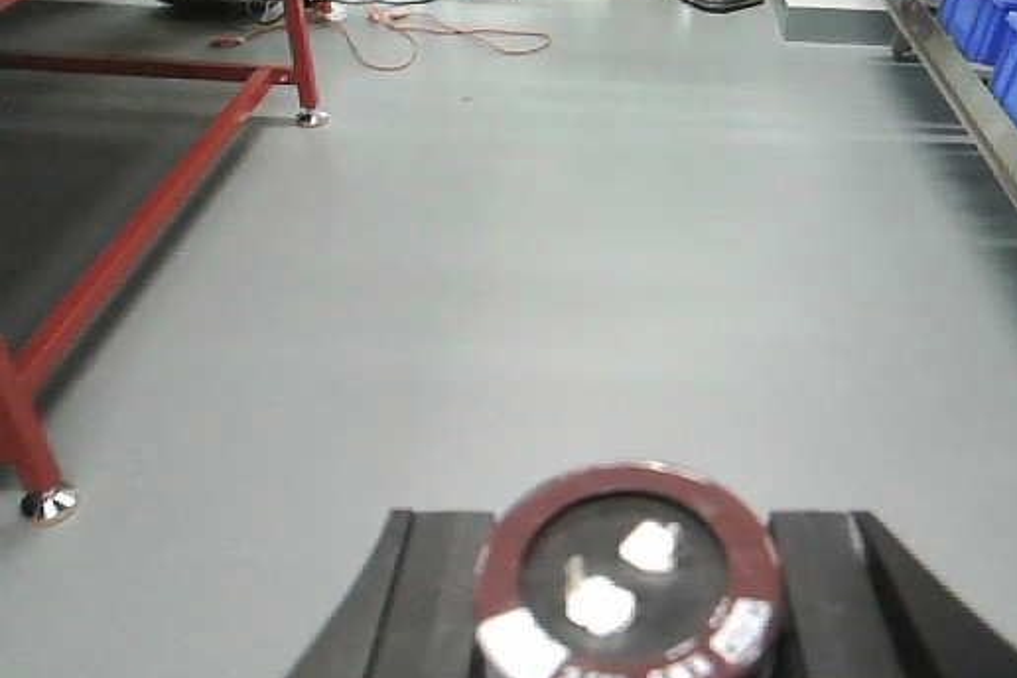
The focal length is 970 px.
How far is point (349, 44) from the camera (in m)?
2.930
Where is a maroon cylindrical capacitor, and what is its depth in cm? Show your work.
Position in the image: (627, 580)
Edge pixels: (479, 641), (773, 641)
Span in pixels = 773 - 479 = 294 px
Actual span ~ 3.0 cm
Depth = focal length * actual span / span in pixels = 970 * 3.0 / 294 = 9.9 cm
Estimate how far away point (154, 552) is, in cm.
144.1
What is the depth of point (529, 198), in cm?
227.3
